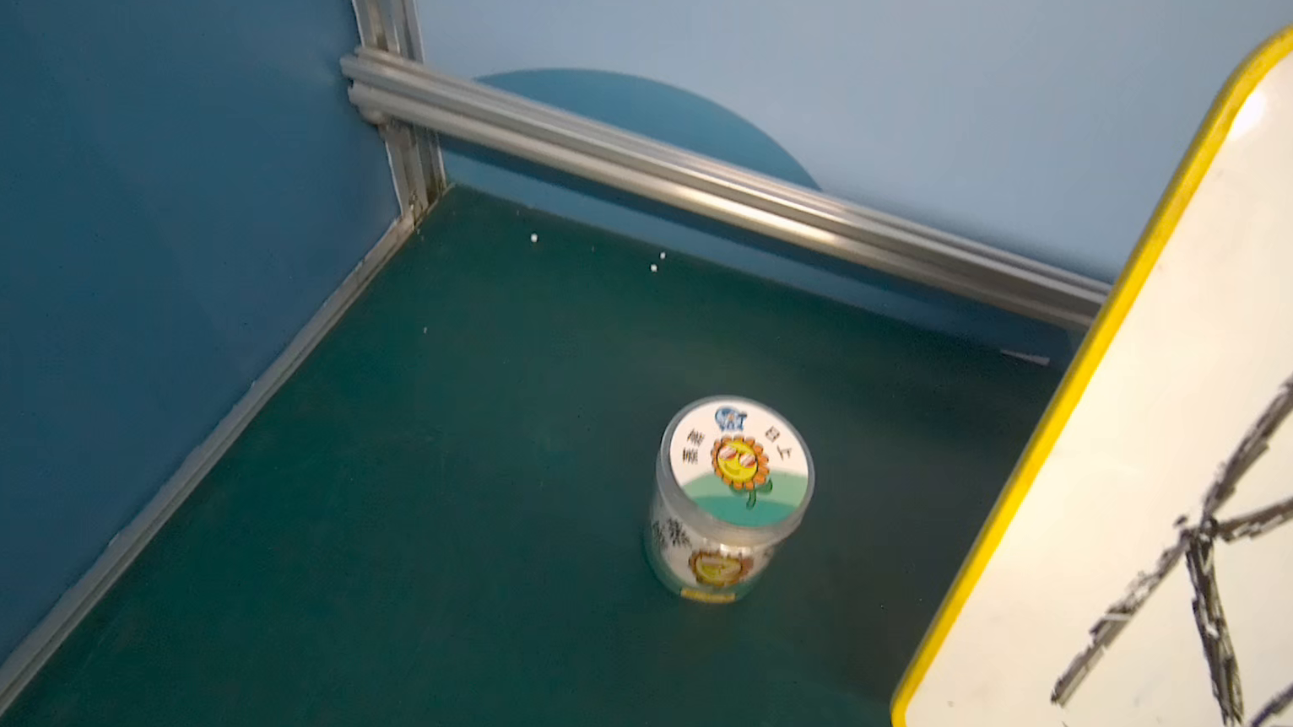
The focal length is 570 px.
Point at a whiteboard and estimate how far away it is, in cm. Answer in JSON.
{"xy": [1227, 633], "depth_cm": 22.7}
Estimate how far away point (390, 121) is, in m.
0.46
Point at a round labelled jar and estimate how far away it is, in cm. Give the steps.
Pixel: (732, 461)
Endpoints: (714, 602), (747, 400)
Size in pixels = sqrt((747 - 714)^2 + (602 - 400)^2) = 205 px
True size: about 11.1 cm
Depth = focal length * true size / size in pixels = 570 * 11.1 / 205 = 30.9 cm
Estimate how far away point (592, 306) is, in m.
0.45
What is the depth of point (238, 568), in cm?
29.8
